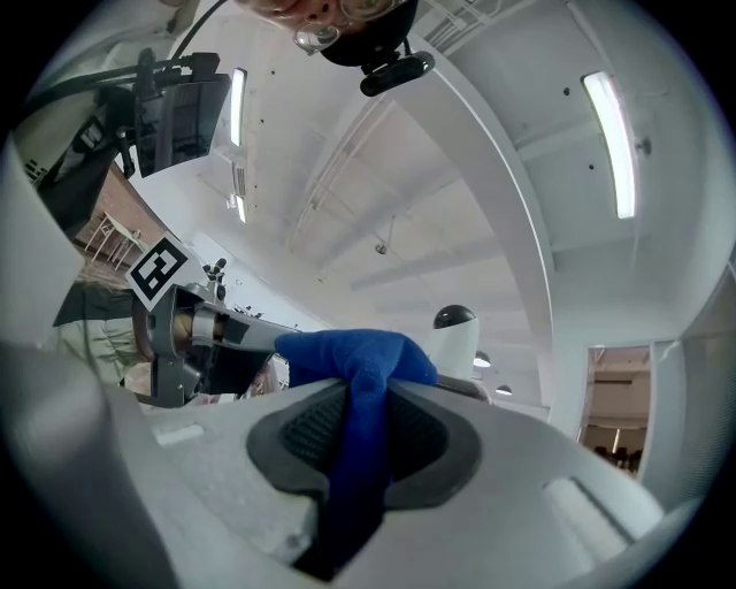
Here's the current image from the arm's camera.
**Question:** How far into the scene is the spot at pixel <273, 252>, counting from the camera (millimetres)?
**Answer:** 4835 mm

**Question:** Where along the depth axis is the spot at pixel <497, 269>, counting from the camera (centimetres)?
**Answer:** 255.3 cm

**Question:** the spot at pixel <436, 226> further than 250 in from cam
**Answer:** nope

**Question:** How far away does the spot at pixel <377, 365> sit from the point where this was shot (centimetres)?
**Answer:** 9.4 cm

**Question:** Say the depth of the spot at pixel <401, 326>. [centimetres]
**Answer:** 561.3 cm

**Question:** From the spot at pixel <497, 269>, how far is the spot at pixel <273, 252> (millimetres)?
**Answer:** 5669 mm

